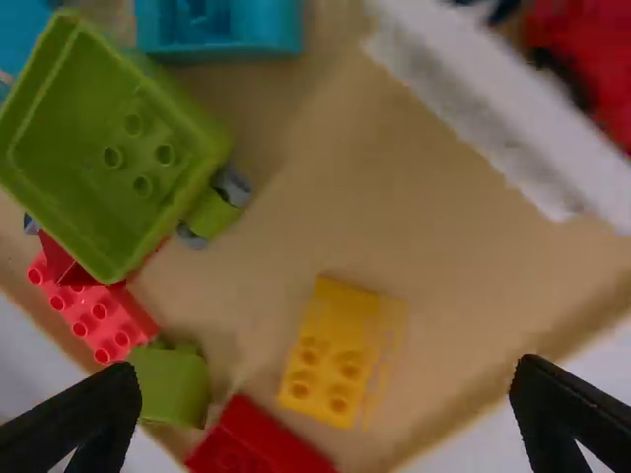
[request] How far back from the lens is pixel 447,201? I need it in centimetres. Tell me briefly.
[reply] About 15.4 centimetres from the camera.
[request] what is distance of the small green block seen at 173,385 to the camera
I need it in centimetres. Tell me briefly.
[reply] Somewhere near 17.3 centimetres.
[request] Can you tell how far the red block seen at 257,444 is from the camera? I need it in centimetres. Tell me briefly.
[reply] Roughly 17.4 centimetres from the viewpoint.
